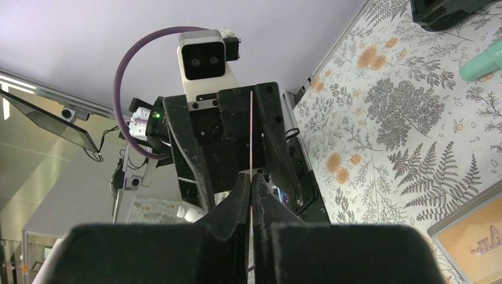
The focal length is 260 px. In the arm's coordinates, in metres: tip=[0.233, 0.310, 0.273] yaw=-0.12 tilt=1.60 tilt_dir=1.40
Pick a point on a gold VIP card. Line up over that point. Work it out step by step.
Gold VIP card: pixel (466, 234)
Going straight down, the gripper lands at: (491, 254)
Error right in the image ≈ -0.010 m
Error up in the image ≈ 0.023 m
Image right, in the arm's axes = (cos(yaw), sin(yaw)) = (cos(-0.12), sin(-0.12)) = (0.993, -0.120)
Image up, in the arm's axes = (-sin(yaw), cos(yaw)) = (0.120, 0.993)
Move = error right × image right + error up × image up = -0.010 × (0.993, -0.120) + 0.023 × (0.120, 0.993) = (-0.007, 0.024) m
New position = tip + move = (0.233, 0.310) + (-0.007, 0.024) = (0.226, 0.334) m
Distance to move = √((-0.007)² + 0.024²) = 0.025 m
Already lined up (within 0.02 m)? 0.025 ≥ 0.02, so no
